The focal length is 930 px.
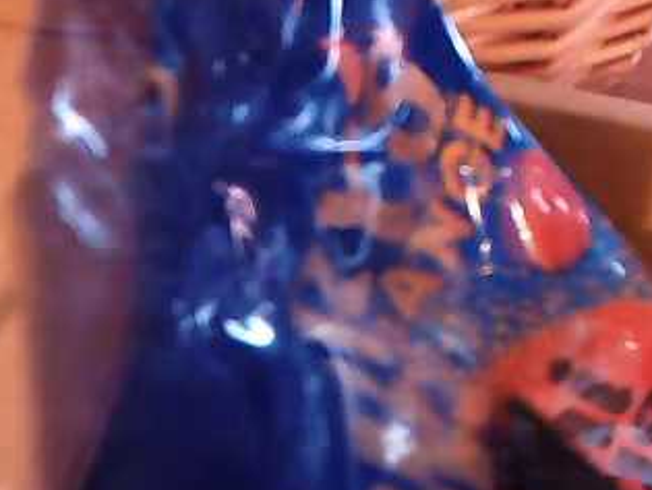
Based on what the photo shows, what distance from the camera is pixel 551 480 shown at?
10.3 cm

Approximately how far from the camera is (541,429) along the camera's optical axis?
0.115 meters

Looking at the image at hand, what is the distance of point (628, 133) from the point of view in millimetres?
141

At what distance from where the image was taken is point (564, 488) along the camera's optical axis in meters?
0.100

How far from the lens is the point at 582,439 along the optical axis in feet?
0.354

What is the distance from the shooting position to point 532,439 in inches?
4.40

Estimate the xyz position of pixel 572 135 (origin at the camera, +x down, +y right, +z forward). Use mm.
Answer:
(-17, 39, 144)

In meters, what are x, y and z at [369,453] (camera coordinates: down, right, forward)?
(0.021, 0.004, 0.092)

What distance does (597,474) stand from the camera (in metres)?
0.103

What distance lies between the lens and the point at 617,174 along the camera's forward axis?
0.151 metres

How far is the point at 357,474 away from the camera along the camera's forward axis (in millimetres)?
91
